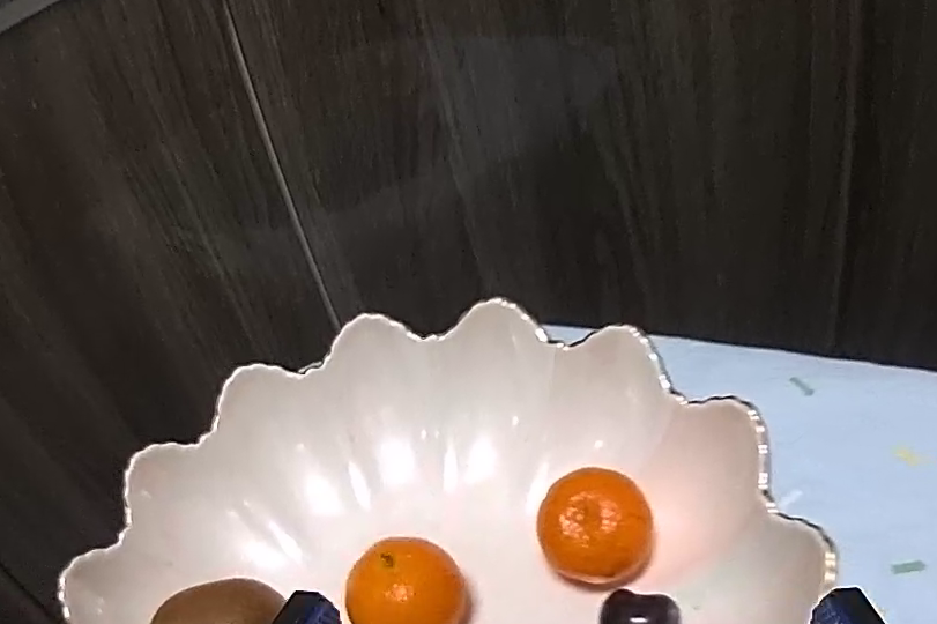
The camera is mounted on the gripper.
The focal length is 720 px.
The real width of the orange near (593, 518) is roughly 4.4 centimetres.
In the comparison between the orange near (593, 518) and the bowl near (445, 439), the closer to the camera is the orange.
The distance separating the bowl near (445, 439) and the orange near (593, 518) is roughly 9.2 centimetres.
